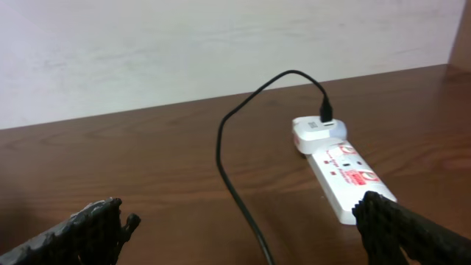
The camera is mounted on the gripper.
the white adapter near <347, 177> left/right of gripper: Right.
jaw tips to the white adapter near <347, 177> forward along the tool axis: 6.8 inches.
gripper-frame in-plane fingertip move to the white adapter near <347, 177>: Right by 5.5 inches; down by 4.0 inches.
